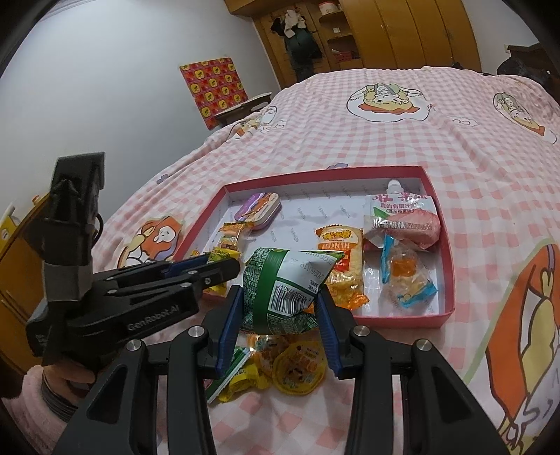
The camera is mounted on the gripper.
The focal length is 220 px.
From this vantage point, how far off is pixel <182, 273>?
0.175 metres.
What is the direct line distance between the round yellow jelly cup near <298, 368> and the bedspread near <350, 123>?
0.525 metres.
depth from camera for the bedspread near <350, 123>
0.463 metres.
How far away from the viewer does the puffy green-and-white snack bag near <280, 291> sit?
0.105 metres.
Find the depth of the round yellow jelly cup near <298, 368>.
0.132 metres.
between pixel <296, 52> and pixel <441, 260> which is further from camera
Pixel <296, 52>.
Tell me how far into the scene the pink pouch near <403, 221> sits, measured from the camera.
0.160 metres.
